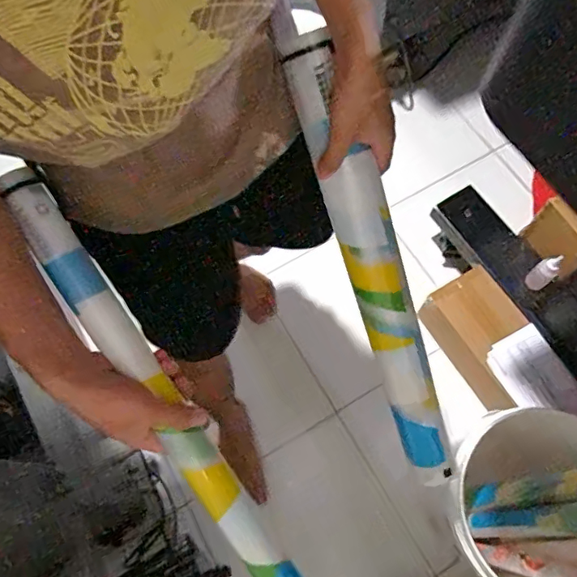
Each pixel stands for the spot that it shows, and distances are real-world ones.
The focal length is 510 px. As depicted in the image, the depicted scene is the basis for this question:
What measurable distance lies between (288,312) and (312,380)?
181mm

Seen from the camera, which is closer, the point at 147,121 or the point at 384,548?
the point at 147,121

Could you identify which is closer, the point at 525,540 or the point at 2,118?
the point at 2,118

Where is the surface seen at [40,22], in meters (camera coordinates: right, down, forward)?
(-0.127, -0.136, 0.262)

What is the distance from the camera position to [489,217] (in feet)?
4.025

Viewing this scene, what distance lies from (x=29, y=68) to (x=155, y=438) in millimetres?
347

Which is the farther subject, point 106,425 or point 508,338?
point 508,338

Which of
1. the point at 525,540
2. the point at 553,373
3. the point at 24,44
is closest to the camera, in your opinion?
the point at 24,44

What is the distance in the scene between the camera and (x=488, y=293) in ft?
3.808

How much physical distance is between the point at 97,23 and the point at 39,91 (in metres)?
0.052

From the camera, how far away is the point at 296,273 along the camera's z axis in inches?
51.79

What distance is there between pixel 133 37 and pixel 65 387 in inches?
11.65

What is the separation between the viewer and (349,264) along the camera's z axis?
630 millimetres

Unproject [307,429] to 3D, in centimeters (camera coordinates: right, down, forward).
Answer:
(4.6, 34.2, 124.0)

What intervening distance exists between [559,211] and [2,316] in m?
1.047

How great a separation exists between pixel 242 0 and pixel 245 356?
3.391 feet

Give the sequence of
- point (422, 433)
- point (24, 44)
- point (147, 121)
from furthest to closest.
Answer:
point (422, 433)
point (147, 121)
point (24, 44)

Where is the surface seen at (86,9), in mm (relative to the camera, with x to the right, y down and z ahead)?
(-107, -147, 270)

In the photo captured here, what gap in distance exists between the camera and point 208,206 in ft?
2.038

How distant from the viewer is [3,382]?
2.213 feet

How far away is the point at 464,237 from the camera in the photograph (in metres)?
1.215

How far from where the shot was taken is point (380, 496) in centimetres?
114.8

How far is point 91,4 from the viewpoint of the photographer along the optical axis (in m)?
0.270
